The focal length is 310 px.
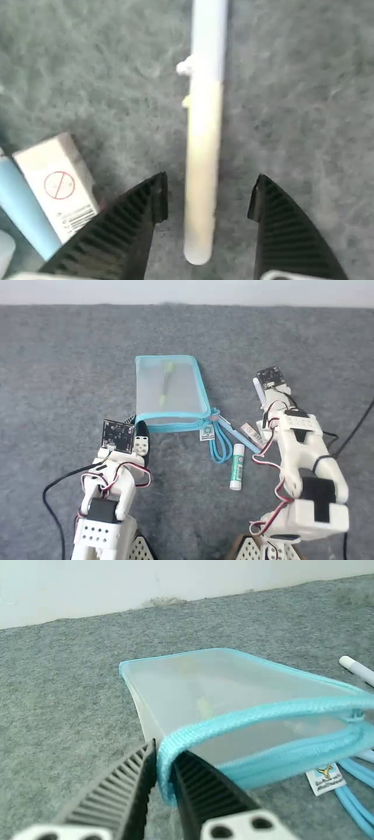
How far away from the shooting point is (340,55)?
0.407 ft

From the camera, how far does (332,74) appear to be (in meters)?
0.125

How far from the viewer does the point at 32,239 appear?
0.376 feet

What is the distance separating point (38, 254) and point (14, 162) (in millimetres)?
37

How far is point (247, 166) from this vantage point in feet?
0.415

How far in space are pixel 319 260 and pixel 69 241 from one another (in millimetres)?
71

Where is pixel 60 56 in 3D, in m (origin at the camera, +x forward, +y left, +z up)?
(0.115, 0.047, 0.031)

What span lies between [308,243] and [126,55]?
9.1 centimetres

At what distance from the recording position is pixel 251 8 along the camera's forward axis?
0.120 m

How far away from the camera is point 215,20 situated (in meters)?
0.110

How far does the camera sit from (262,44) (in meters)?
0.121

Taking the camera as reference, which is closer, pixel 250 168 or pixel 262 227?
pixel 262 227

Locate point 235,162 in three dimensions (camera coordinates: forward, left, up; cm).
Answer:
(12.6, -2.0, -0.9)

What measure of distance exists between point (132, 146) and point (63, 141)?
0.98 inches

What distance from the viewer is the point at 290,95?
4.90 inches

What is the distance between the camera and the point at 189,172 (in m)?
0.119

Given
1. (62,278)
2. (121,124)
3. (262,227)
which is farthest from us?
(121,124)

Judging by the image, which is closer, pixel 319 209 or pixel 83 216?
pixel 83 216

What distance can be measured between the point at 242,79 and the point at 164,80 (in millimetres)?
31

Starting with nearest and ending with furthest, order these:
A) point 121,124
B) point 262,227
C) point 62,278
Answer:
1. point 62,278
2. point 262,227
3. point 121,124

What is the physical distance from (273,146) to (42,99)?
0.092 meters

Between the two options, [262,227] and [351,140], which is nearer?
[262,227]

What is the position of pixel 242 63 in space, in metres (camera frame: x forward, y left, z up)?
(0.122, -0.022, 0.030)
